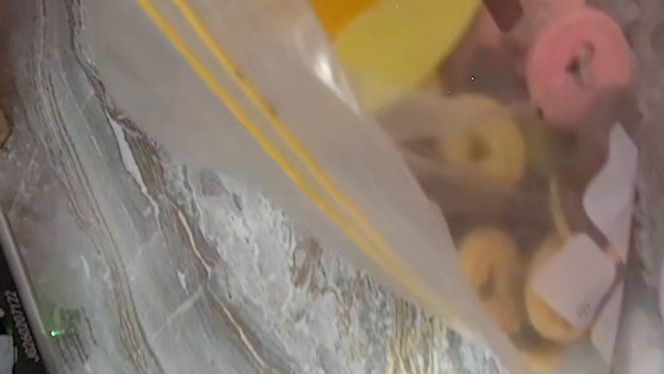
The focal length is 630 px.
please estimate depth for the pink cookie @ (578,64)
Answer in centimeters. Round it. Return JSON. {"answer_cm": 17}
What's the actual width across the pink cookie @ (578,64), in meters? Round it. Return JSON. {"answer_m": 0.03}
